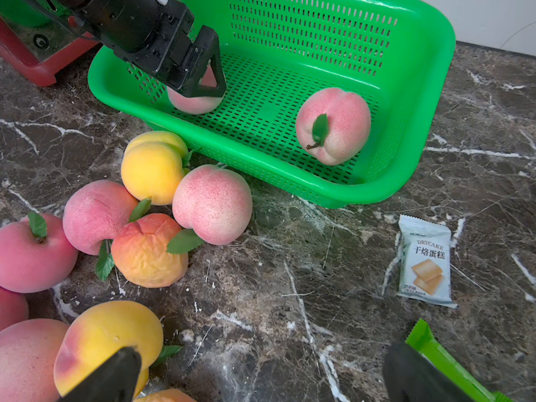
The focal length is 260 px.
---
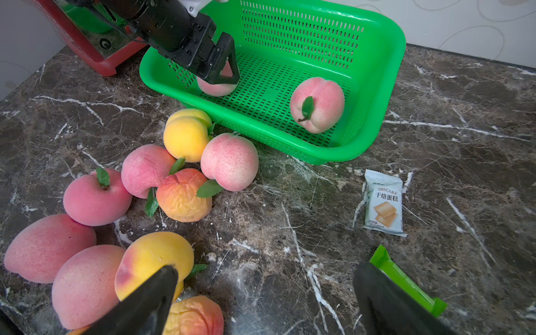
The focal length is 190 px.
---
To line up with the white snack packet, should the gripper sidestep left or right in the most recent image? Right
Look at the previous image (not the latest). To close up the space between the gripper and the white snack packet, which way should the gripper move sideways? Right
